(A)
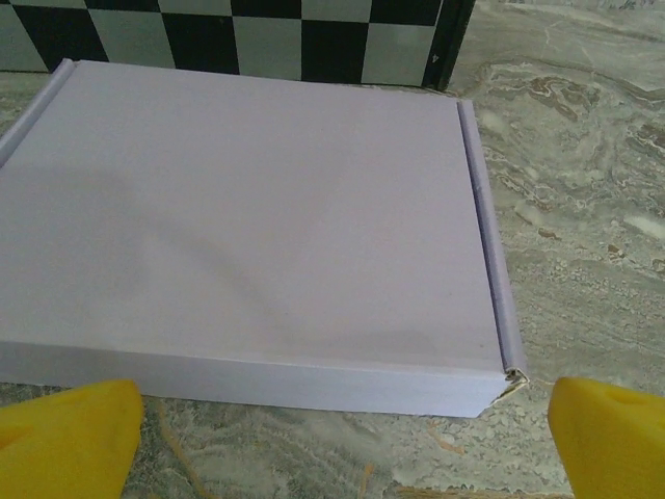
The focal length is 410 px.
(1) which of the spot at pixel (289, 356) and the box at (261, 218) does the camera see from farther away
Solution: The box at (261, 218).
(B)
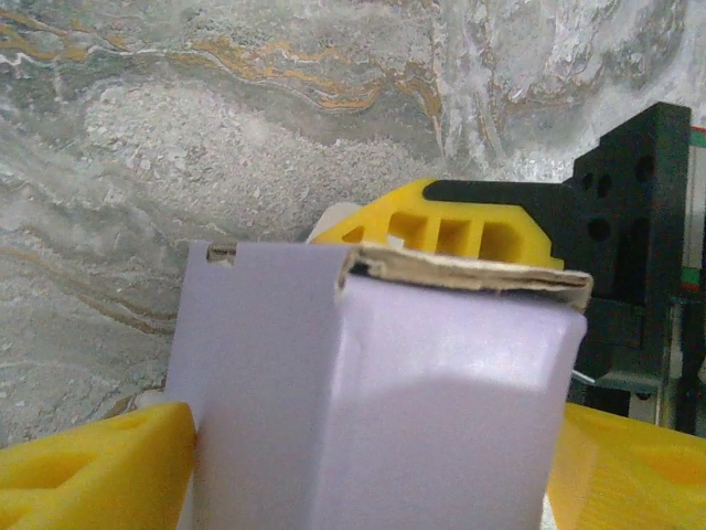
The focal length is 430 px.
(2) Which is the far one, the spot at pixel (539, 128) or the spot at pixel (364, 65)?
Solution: The spot at pixel (539, 128).
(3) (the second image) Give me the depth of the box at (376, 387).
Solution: 56 mm.
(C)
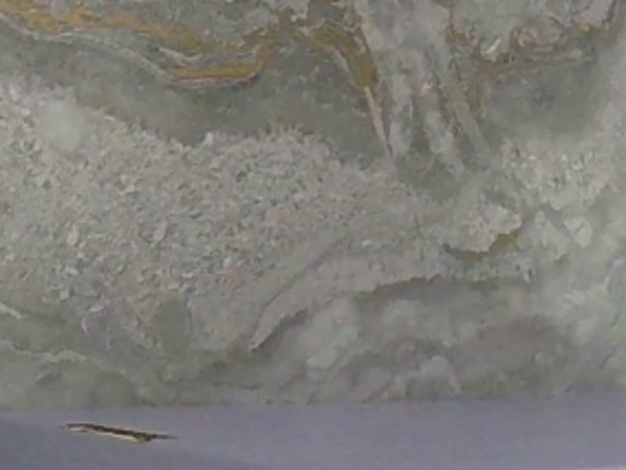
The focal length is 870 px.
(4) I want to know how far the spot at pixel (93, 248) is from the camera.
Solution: 215 mm.
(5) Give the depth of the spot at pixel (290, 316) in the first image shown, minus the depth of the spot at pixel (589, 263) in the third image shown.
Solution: -195 mm.
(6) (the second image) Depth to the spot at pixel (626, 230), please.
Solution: 108 mm.
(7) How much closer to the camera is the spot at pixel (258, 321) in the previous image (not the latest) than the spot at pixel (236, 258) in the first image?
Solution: 64 mm.
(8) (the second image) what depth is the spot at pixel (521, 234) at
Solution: 106 mm.
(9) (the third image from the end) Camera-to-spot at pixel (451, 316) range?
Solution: 135 mm.
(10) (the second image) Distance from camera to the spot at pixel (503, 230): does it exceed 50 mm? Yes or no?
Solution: Yes.
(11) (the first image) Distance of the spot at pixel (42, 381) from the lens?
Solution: 148 mm.
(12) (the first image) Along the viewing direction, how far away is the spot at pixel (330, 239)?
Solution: 149 mm.
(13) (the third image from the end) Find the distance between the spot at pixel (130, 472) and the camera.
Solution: 138 mm.
